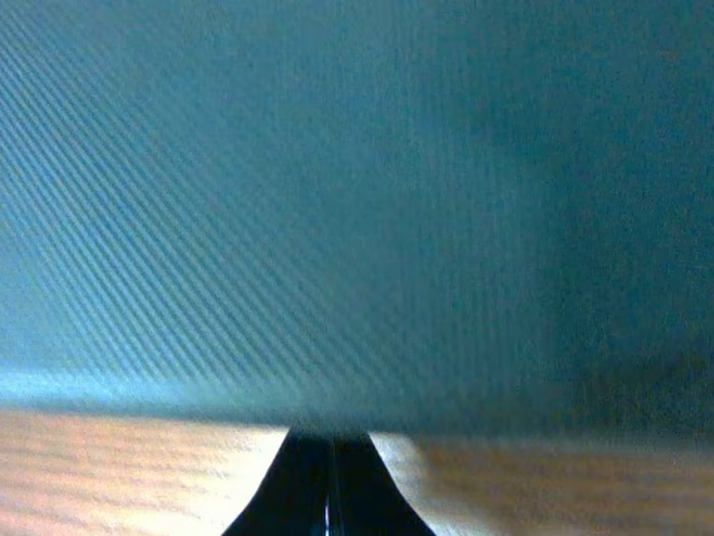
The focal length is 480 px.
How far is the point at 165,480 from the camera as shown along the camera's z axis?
0.457 feet

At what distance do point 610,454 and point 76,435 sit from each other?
6.08 inches

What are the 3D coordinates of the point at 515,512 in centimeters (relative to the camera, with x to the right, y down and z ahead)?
(3.5, 5.4, 11.0)

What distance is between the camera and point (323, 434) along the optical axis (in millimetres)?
81

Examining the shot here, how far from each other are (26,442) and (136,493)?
0.052 m

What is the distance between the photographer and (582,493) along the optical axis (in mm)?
107

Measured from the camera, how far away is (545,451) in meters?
0.110

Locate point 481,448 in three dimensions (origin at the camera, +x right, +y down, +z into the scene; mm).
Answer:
(29, 42, 114)

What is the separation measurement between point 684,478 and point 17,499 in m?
0.195

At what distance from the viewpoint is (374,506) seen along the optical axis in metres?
0.062

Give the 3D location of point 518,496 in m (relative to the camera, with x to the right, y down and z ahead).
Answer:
(0.036, 0.051, 0.110)

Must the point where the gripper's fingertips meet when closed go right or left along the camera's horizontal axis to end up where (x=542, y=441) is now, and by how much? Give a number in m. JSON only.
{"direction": "right", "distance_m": 0.049}

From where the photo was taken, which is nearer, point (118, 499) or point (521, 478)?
point (521, 478)

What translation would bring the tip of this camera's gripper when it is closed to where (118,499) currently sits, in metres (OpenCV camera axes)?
(-0.066, 0.037, 0.049)

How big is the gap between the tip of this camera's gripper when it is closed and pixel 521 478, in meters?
0.049

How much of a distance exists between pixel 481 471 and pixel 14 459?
157 millimetres

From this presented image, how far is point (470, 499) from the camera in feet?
0.372

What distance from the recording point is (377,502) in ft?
0.219

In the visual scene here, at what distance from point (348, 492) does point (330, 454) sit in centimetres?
1.0

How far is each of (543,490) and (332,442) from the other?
5.8 cm

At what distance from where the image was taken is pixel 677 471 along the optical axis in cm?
10.2

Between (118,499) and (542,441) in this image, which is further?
(118,499)

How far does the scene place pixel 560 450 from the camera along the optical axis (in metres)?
0.109
